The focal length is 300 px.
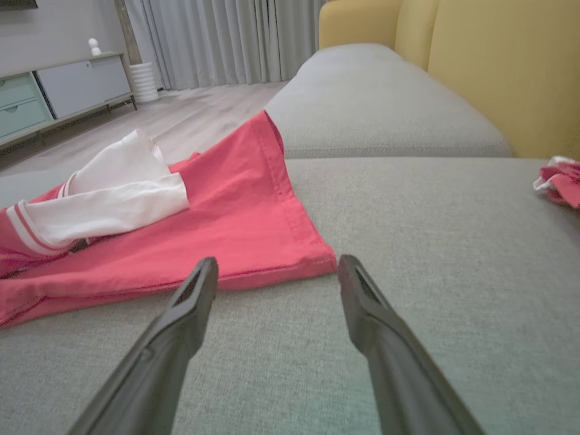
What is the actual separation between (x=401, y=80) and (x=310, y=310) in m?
0.92

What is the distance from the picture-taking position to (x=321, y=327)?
0.565 ft

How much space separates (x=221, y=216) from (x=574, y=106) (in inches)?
21.67

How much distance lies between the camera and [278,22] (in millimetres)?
3293

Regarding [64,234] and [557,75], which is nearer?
[64,234]

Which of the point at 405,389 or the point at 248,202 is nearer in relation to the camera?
the point at 405,389

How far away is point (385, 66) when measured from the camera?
1142mm

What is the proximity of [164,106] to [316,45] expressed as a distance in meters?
1.75

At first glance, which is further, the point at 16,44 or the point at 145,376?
the point at 16,44

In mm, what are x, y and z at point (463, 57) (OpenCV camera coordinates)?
(507, -470, 921)

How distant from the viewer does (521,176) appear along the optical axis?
327 mm

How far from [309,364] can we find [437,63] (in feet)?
4.52

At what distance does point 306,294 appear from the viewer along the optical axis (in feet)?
0.63

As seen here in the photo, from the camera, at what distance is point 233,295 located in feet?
0.64

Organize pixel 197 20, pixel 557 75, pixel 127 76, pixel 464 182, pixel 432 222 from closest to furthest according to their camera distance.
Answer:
pixel 432 222 → pixel 464 182 → pixel 557 75 → pixel 127 76 → pixel 197 20

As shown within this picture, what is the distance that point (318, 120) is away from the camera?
2.068ft

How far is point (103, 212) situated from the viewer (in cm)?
23.9

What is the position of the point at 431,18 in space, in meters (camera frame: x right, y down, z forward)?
(0.615, -0.865, 1.367)

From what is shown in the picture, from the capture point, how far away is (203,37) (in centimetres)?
347.4

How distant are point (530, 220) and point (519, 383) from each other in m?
0.16

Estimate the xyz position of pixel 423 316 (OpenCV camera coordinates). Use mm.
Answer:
(79, 59, 174)

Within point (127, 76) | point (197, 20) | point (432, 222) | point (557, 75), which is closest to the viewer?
point (432, 222)

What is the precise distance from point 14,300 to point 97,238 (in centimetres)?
7.5
